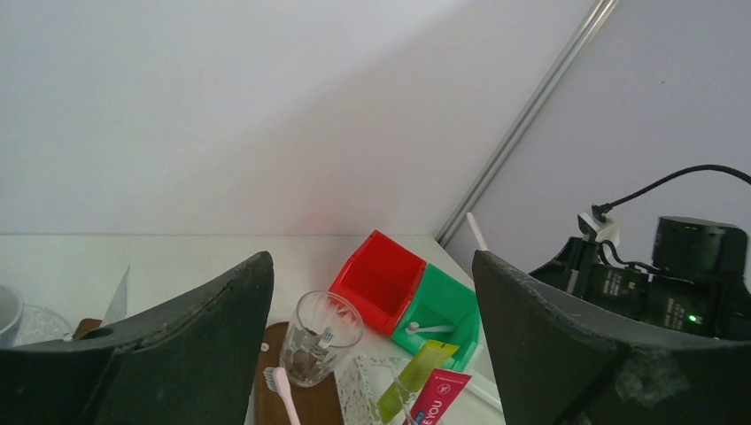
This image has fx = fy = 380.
Prompt: Does the brown wooden tray at (316, 400) lie closer than 0.49 m to the tips of the claw?
Response: yes

Prompt: What's the approach-axis offset to the pink-red toothpaste from the fingertips (m)? Reply in plain English.
Response: Something like 0.038 m.

Prompt: Should the hand be moved left or right to match up with the pink-red toothpaste? Reply in plain English.
Response: Right, as far as I can tell.

